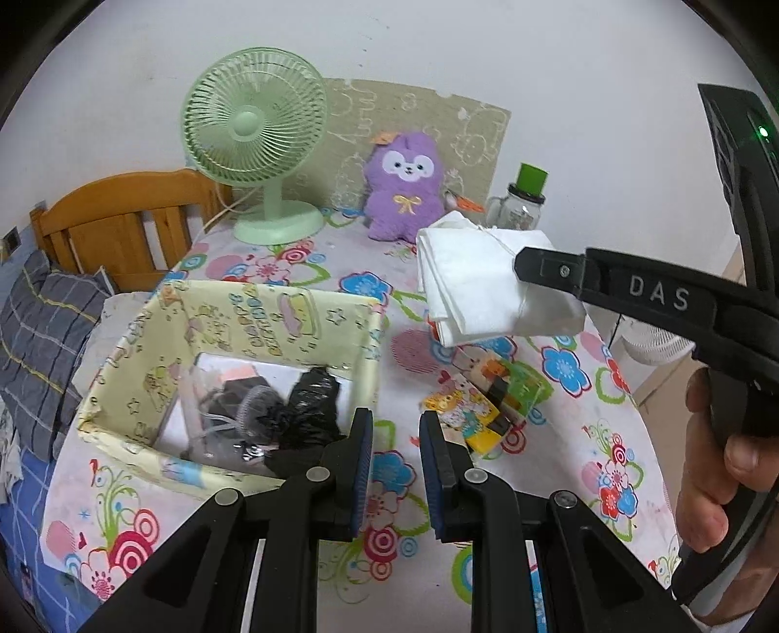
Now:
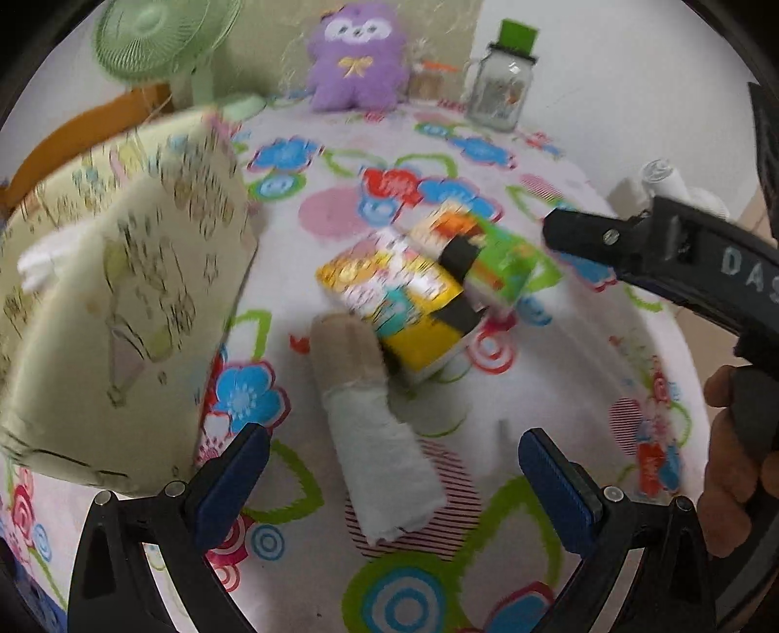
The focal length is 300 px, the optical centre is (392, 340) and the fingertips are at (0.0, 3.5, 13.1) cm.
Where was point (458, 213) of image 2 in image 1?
[495, 360]
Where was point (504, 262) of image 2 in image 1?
[521, 392]
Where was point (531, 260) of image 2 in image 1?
[536, 387]
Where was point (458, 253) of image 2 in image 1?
[497, 390]
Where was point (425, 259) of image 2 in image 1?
[480, 394]
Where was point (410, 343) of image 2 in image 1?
[478, 441]
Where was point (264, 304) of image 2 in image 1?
[389, 417]
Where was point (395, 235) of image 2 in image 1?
[463, 379]
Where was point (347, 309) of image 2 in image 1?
[446, 423]
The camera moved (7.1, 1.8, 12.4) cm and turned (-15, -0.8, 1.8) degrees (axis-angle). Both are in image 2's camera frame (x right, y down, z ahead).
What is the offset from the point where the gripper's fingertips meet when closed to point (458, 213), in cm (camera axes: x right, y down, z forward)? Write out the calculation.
Same point in image 1: (495, 360)
Lens distortion: too large to triangulate
Depth by eye ≈ 16.9 cm
Right of the camera ≈ 4.1 cm
Down from the camera ≈ -7.8 cm
Offset = (right, down, depth) - fingertips = (4.1, -7.8, 16.9) - (0.0, 3.5, 13.1) = (4.1, -11.3, 3.8) cm
Would the fingertips close on that exact spot? no
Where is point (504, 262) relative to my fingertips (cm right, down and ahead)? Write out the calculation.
Same point in image 1: (521, 392)
Lens distortion: too large to triangulate
Depth by eye ≈ 15.2 cm
Right of the camera ≈ 6.1 cm
Down from the camera ≈ -4.2 cm
Offset = (right, down, depth) - fingertips = (6.1, -4.2, 15.2) - (0.0, 3.5, 13.1) = (6.1, -7.7, 2.1) cm
Would the fingertips close on that exact spot? no
